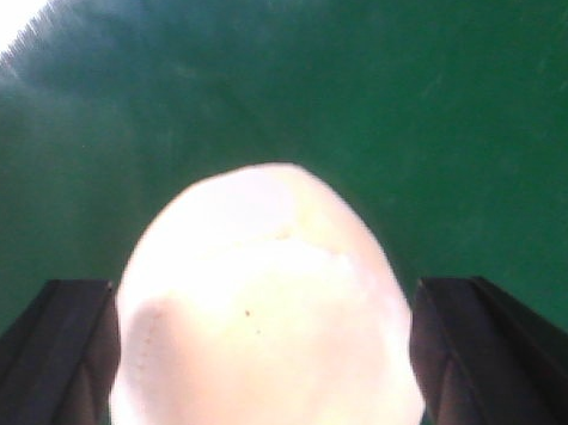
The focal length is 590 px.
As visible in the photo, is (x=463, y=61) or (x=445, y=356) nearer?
(x=445, y=356)

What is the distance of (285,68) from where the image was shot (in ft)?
0.639

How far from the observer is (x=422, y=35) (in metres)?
0.189

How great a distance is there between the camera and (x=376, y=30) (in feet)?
0.628

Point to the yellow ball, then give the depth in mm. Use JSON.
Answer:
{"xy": [264, 315], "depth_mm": 128}

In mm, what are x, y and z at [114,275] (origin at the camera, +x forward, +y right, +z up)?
(202, -57, -21)

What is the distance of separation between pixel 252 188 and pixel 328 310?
0.035 meters

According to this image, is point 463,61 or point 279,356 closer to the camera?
point 279,356

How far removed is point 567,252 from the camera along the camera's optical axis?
0.198m

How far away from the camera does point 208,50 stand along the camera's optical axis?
7.65 inches

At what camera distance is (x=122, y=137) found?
198 mm

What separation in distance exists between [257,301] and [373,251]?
3.5cm

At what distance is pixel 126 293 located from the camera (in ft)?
0.459

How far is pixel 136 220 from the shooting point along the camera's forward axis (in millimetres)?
200

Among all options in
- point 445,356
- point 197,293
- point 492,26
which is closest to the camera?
point 445,356

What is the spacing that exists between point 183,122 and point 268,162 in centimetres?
3.2

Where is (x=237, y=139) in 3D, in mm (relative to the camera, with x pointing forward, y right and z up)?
(196, -16, 24)

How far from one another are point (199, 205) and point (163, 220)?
0.015m
